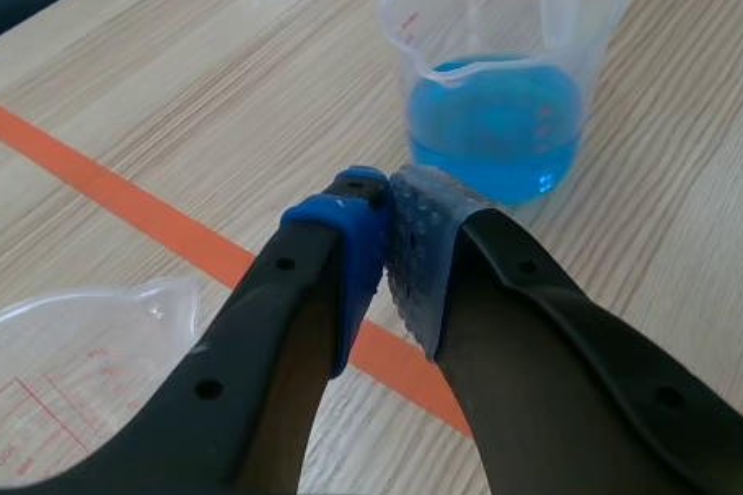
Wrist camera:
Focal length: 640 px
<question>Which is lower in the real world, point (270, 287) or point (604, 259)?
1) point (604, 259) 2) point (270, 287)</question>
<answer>1) point (604, 259)</answer>
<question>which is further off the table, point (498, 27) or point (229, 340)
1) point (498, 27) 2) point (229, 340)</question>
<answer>2) point (229, 340)</answer>
